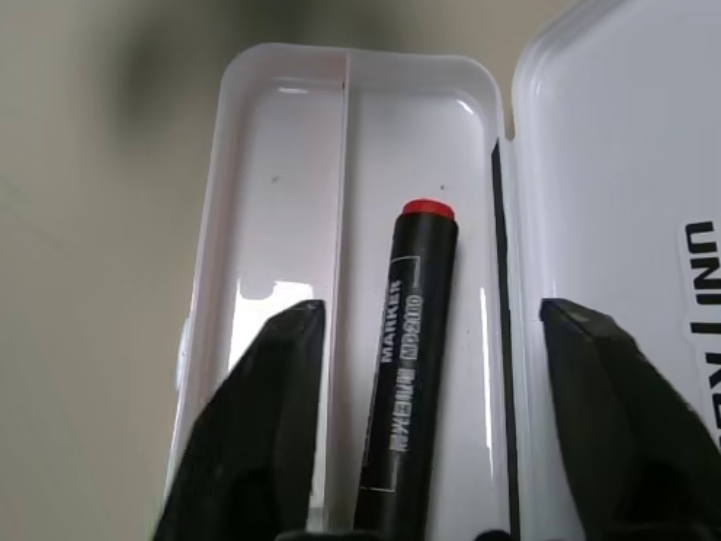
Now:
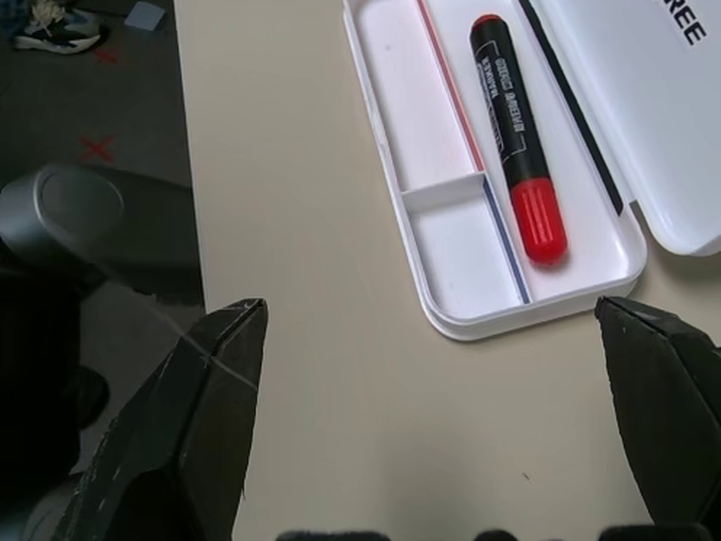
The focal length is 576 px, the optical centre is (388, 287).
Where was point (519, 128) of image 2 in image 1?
[399, 445]
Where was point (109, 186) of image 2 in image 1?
out of view
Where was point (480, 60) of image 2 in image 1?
[391, 278]
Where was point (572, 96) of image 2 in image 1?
[511, 393]
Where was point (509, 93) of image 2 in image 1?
[406, 369]
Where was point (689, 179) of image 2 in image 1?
out of view
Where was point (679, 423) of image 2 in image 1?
on the gripper
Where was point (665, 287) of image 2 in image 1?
out of view
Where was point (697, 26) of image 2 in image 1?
out of view
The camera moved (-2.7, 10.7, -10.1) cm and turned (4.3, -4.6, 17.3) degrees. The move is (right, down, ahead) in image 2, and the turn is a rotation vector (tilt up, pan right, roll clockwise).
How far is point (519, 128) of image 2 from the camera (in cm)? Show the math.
In image 1: (399, 445)
Lens distortion: small
With the camera's turn undone = (399, 445) rotated by (-4.3, 4.6, -17.3) degrees = (500, 475)
Disparity in y = 475 - 128 = 347 px
Pixels from centre = 475 - 287 = 188 px
Depth = (focal length · move down - pixels from centre · move ahead) / disparity = (576 · 10.7 - 188 · (-10.1)) / 347 = (6163.2 - (-1898.8)) / 347 = 8062 / 347 = 23.2 cm
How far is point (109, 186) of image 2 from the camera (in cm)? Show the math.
In image 1: out of view, so can't triangulate
Depth by eye ≈ 43.1 cm
